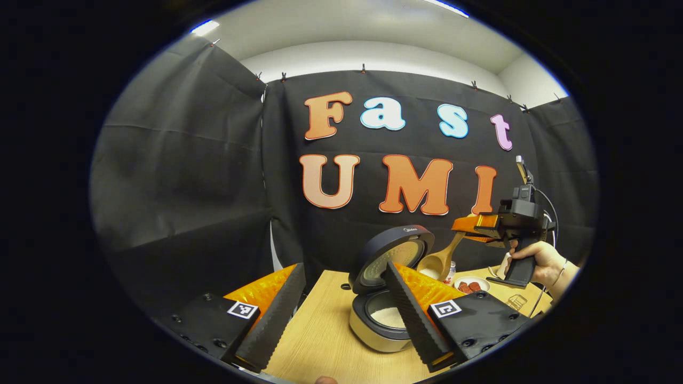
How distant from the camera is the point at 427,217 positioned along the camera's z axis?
741 millimetres

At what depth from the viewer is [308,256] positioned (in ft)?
3.130

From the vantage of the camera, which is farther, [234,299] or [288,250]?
[288,250]

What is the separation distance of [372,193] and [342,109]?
52.1 centimetres

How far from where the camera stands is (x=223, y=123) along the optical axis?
1.881 feet

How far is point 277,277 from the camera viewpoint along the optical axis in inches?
4.49

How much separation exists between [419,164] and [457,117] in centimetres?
40.0

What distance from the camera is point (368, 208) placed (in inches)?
31.60

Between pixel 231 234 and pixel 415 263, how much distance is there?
0.725m

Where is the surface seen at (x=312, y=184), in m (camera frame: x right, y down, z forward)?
(-0.148, -0.055, 0.866)

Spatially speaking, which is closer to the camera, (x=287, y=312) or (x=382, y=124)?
(x=287, y=312)

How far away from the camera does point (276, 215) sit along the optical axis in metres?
0.930

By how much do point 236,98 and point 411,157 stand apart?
94.7 cm

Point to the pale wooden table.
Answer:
(320, 336)

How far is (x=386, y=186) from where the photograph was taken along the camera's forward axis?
770 mm

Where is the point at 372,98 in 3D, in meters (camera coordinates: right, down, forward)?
(0.160, -0.565, 0.758)

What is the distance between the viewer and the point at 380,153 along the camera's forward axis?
765 mm

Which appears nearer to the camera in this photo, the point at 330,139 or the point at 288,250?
the point at 330,139
